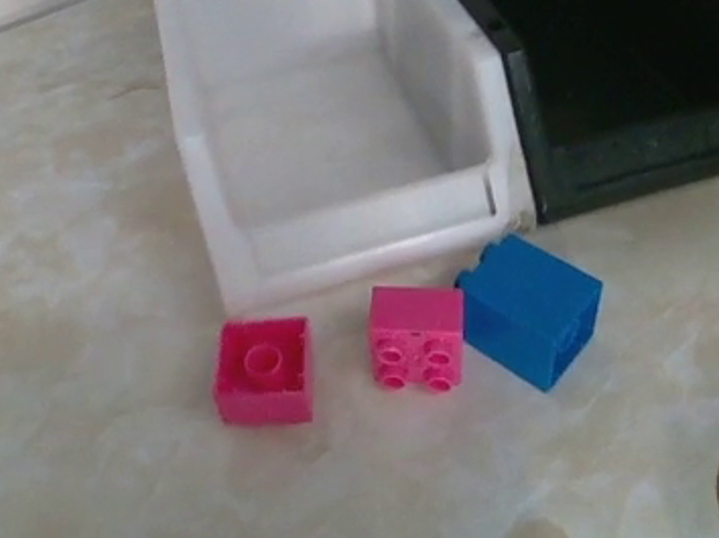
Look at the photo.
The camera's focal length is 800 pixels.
(1) If the camera panned left, would the blue brick at x=529, y=303's distance from the centre of the view grow?
Solution: yes
(2) Which side of the frame, left or right, would you cut away to lose the pink brick at x=417, y=323 while keeping the blue brick at x=529, y=303?
Solution: left
